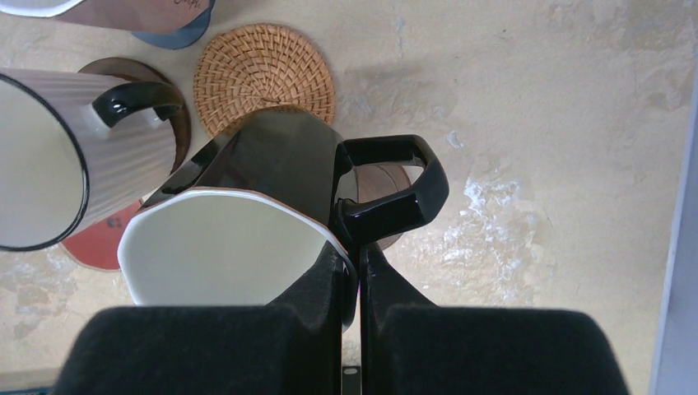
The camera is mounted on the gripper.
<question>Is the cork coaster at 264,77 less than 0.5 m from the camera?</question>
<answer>yes</answer>
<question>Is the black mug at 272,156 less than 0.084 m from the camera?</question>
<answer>no</answer>
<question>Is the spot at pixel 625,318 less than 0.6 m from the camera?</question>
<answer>yes</answer>
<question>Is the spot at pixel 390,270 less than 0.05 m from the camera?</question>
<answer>no</answer>
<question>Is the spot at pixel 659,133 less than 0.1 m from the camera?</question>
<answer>no</answer>
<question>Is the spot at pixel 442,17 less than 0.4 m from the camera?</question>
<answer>yes</answer>
